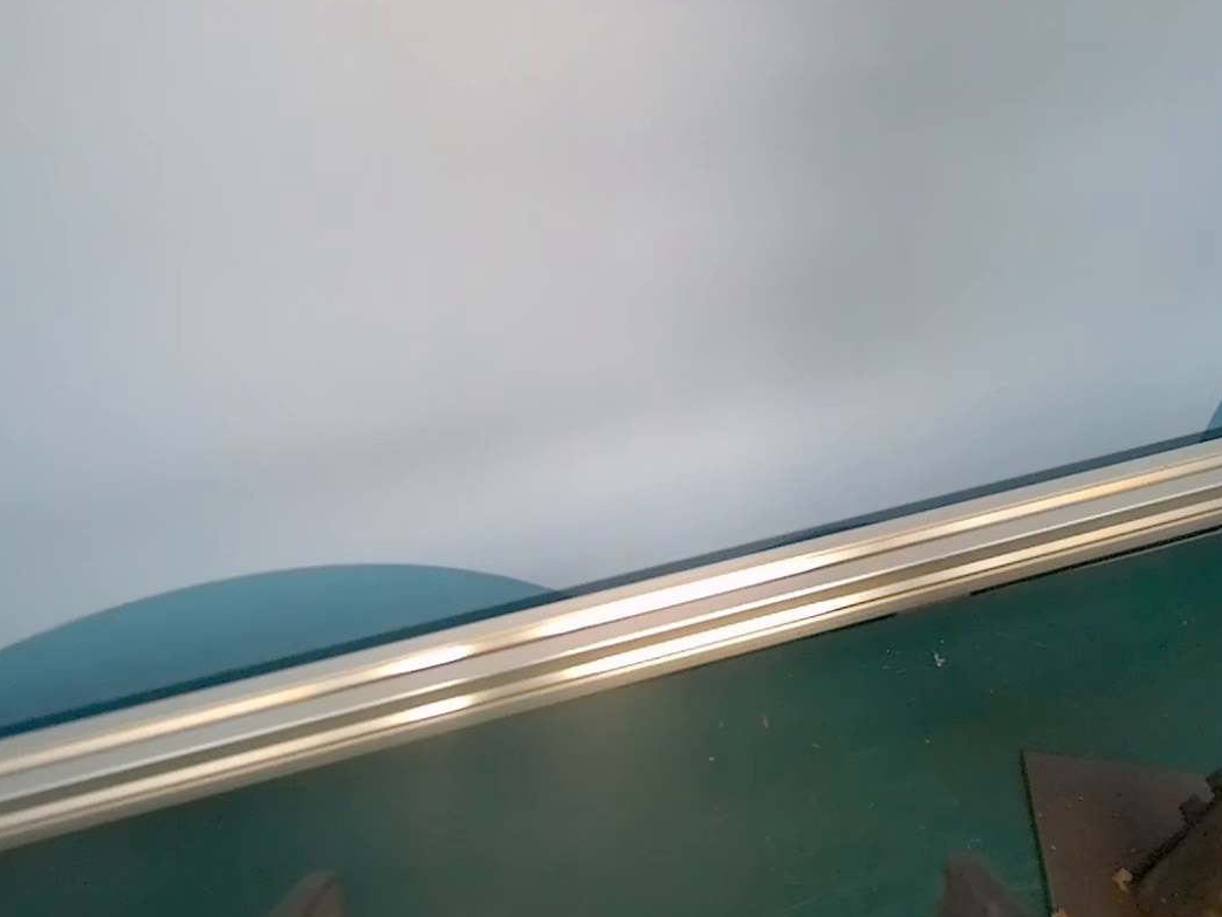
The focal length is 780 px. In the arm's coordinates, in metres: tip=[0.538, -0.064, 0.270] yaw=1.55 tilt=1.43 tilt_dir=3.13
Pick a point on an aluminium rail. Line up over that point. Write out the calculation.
Aluminium rail: at (624, 629)
Going straight down, the gripper lands: below the image
Offset right in the image ≈ -0.017 m
Offset up in the image ≈ 0.197 m
Image right, in the arm's axes = (cos(yaw), sin(yaw)) = (cos(1.55), sin(1.55)) = (0.021, 1.000)
Image up, in the arm's axes = (-sin(yaw), cos(yaw)) = (-1.000, 0.021)
Move = offset right · image right + offset up · image up = -0.017 · (0.021, 1.000) + 0.197 · (-1.000, 0.021) = (-0.197, -0.013) m
New position = tip + move = (0.538, -0.064) + (-0.197, -0.013) = (0.341, -0.077) m
Length of the move = √((-0.197)² + (-0.013)²) = 0.197 m
Lined up before moving (within 0.02 m)? 0.197 ≥ 0.02, so no
